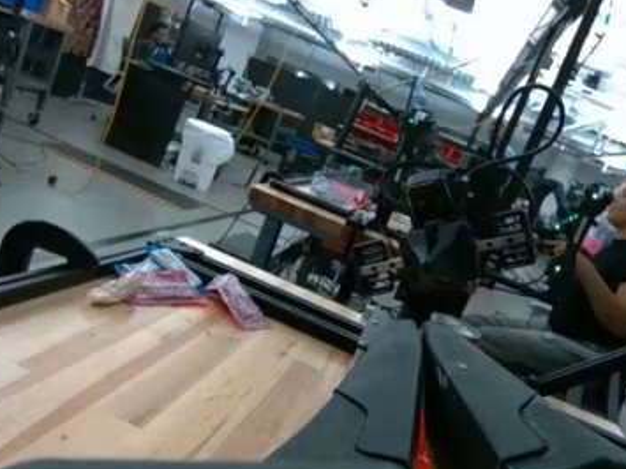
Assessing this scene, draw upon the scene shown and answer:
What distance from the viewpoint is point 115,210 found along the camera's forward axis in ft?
13.912

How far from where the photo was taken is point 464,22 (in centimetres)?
476.2

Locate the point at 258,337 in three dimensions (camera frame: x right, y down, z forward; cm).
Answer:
(-6.3, 12.3, 68.9)

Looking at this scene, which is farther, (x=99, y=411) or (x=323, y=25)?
(x=323, y=25)

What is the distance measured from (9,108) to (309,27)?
3017 mm

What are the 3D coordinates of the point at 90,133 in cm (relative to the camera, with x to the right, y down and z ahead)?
(-220.6, -101.3, 600.8)

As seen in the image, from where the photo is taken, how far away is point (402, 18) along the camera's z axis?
16.104ft

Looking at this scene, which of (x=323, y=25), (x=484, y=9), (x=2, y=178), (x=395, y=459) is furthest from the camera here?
(x=323, y=25)

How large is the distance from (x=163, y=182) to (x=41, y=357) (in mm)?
5216

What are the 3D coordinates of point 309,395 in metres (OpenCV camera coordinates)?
(-0.002, 0.167, 0.588)

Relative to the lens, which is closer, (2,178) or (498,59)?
(2,178)

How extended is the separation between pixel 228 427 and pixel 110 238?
132.01 inches

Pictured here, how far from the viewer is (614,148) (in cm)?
454.2

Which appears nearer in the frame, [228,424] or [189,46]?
[228,424]

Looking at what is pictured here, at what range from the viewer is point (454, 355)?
0.283 ft

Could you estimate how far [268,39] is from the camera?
5.352 m

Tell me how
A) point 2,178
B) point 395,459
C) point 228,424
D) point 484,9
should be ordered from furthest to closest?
point 484,9 > point 2,178 > point 228,424 > point 395,459

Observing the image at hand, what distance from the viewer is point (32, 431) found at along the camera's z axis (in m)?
0.401

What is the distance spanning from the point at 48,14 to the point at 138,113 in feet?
3.629

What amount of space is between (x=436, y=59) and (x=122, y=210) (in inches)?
112.81

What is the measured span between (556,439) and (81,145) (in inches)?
239.58

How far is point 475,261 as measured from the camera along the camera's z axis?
1.779ft

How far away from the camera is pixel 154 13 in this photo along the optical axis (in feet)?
17.455
